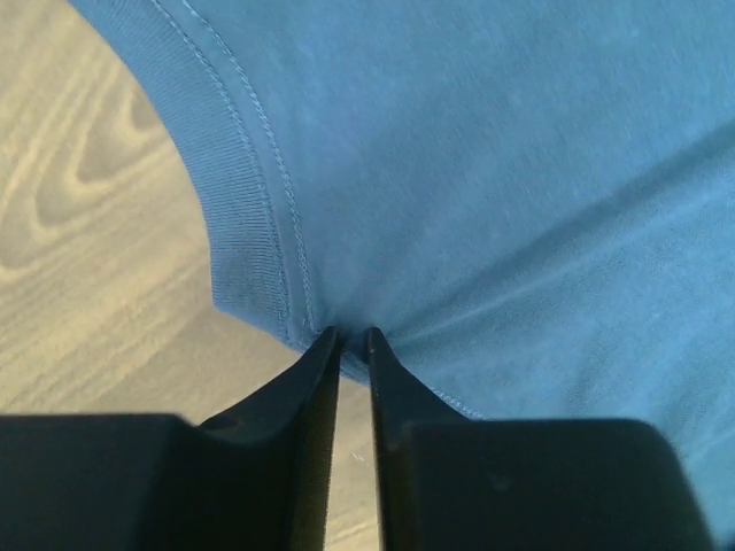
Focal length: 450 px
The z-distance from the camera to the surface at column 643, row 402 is one hundred fifty-six millimetres.
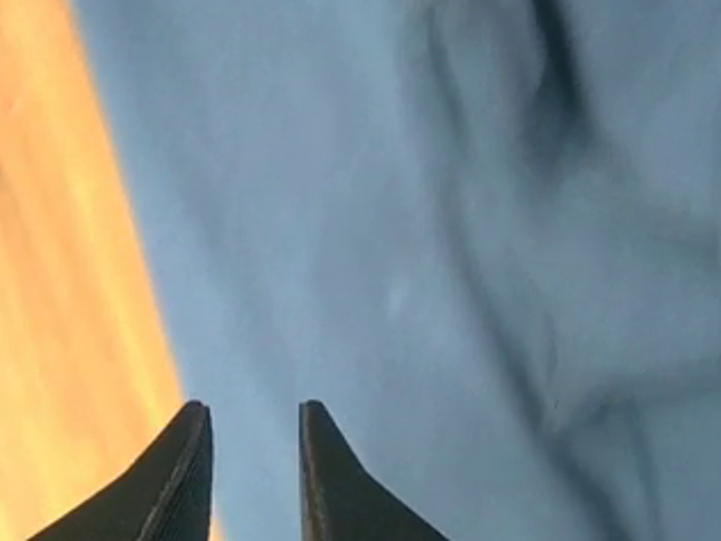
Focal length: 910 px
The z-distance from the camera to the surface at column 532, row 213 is one hundred seventy-six millimetres.
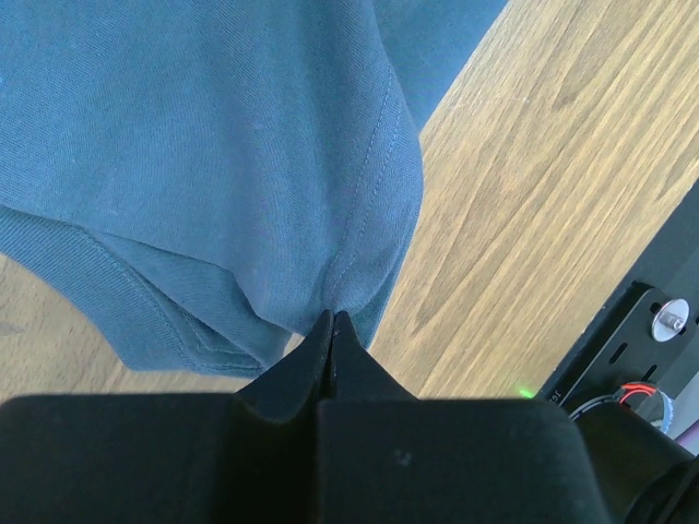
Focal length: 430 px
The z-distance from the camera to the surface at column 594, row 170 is two hundred thirteen millimetres.
